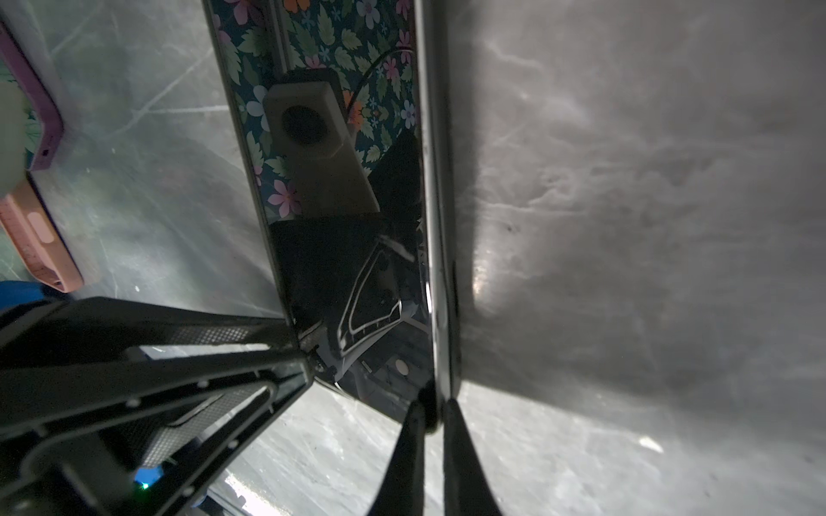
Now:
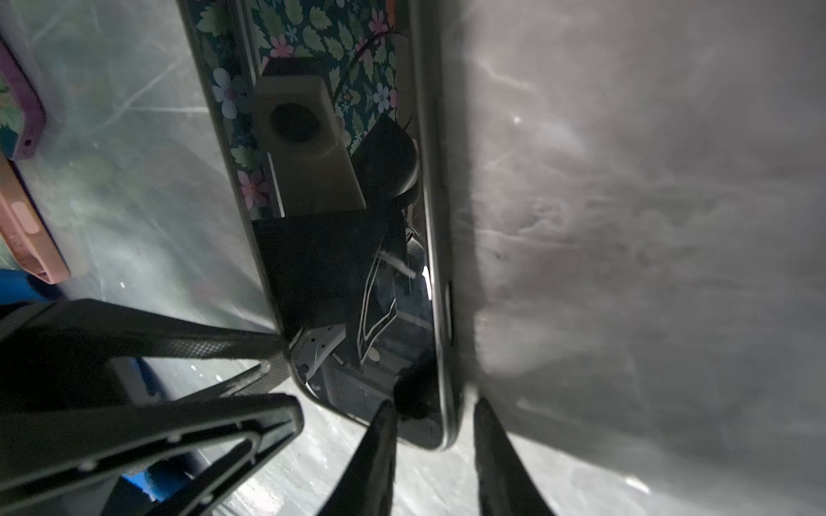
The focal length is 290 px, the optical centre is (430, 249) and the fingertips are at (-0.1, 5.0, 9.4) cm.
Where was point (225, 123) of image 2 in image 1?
[245, 120]
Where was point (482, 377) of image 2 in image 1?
[496, 350]
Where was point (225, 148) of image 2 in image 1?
[243, 144]
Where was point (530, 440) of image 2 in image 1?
[546, 408]
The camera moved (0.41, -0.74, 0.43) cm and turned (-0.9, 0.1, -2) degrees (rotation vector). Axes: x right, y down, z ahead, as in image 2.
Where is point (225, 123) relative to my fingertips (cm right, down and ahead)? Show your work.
In image 1: (245, 120)
Lens distortion: small
Without the rotation = (245, 120) rotated by (0.9, -0.1, 2) degrees = (248, 108)
Parallax in x = 248 − 225 = 23 px
Pixels from centre = 248 − 430 = -182 px
Depth = (focal length × move right − pixels from centre × move ahead) ÷ parallax = (290 × 0.41 − (-182) × 0.43) ÷ 23 = (118.9 − (-78.26)) ÷ 23 = 197.16 ÷ 23 = 8.6 cm
Right of the camera ≈ -6.1 cm
Down from the camera ≈ -3.5 cm
From the fingertips = (right, down, depth) − fingertips = (-6.1, -3.5, 8.6) − (-0.1, 5.0, 9.4) = (-6.0, -8.5, -0.8) cm
Would the fingertips close on that exact spot? no
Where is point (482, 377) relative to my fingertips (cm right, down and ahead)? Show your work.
In image 1: (496, 350)
Lens distortion: small
Without the rotation = (496, 350) rotated by (0.9, -0.1, 2) degrees = (492, 347)
Parallax in y = 347 − 377 = -30 px
Pixels from centre = 347 − 249 = 98 px
Depth = (focal length × move down − pixels from centre × move ahead) ÷ parallax = (290 × (-0.74) − 98 × 0.43) ÷ (-30) = (-214.6 − 42.14) ÷ (-30) = -256.74 ÷ (-30) = 8.6 cm
Right of the camera ≈ 1.5 cm
Down from the camera ≈ 3.5 cm
From the fingertips = (right, down, depth) − fingertips = (1.5, 3.5, 8.6) − (-0.1, 5.0, 9.4) = (1.6, -1.5, -0.8) cm
Would the fingertips close on that exact spot? maybe
